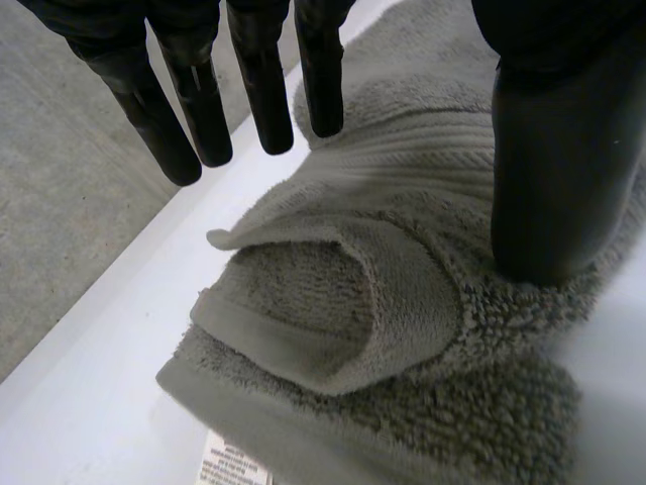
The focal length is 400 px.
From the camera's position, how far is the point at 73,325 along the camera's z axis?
46.8 centimetres

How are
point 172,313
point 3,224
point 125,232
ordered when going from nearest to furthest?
1. point 172,313
2. point 3,224
3. point 125,232

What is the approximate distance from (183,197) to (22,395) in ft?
0.98

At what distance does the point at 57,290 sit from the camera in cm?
53.6

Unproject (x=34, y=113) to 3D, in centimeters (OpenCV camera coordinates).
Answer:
(-37.7, -17.2, 51.1)

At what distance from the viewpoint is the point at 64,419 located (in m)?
0.33

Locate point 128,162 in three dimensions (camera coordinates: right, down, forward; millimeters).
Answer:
(-289, -124, 583)

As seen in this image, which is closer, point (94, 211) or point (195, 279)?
point (195, 279)

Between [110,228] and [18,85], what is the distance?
209mm

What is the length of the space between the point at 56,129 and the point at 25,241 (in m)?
0.15

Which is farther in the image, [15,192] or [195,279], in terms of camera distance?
[15,192]

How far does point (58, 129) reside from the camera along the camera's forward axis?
527 mm

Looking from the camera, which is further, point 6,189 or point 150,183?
point 150,183

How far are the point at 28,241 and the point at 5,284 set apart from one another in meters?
0.06

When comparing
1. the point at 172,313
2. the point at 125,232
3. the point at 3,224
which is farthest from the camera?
the point at 125,232

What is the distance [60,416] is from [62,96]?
0.42 meters

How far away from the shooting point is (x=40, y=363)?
1.484 feet

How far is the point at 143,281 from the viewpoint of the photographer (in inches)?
16.43

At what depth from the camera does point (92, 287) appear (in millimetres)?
548

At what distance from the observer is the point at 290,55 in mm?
740

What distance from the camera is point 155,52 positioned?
0.59 meters

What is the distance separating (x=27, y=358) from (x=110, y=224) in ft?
0.66

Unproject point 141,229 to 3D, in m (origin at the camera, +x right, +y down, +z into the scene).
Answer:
(-0.275, -0.024, 0.596)
